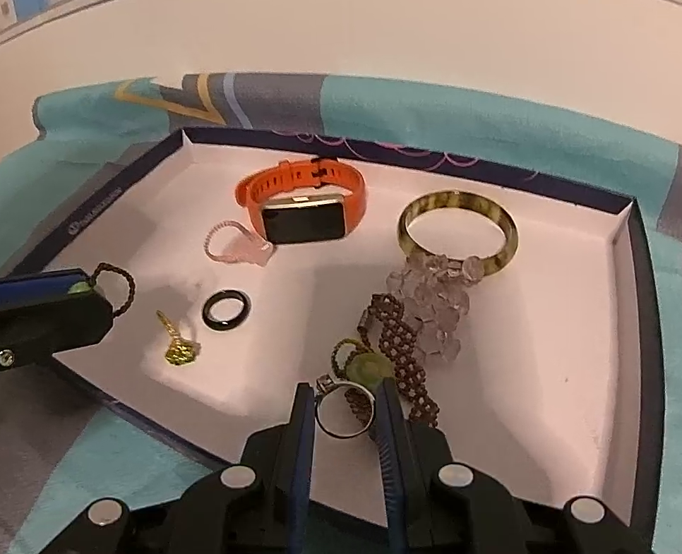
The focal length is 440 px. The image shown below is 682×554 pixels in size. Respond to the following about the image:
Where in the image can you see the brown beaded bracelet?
[400,349]

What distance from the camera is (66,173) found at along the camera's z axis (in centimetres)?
33.1

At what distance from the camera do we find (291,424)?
98mm

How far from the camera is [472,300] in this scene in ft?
0.617

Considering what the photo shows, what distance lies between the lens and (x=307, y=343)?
0.590ft

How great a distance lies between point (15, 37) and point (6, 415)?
568 mm

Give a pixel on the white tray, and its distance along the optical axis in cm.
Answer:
[634,253], 17.5 cm

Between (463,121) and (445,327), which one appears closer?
(445,327)

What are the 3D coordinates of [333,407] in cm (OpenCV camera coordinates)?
(-0.3, 4.9, 15.7)

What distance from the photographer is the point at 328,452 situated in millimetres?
145

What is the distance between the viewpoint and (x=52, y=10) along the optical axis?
0.359 meters

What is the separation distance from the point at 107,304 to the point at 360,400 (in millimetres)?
95

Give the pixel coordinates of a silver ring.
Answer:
[339, 413]

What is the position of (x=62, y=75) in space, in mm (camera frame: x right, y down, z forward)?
(-353, -259, 423)

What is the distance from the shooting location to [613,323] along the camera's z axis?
17.1cm

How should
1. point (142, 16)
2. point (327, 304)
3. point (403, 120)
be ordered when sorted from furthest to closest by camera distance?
point (142, 16) → point (403, 120) → point (327, 304)

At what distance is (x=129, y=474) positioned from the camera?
0.463ft

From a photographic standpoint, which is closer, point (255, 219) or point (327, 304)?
point (327, 304)

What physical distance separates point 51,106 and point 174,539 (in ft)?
1.850

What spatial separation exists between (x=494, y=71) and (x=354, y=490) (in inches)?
10.25
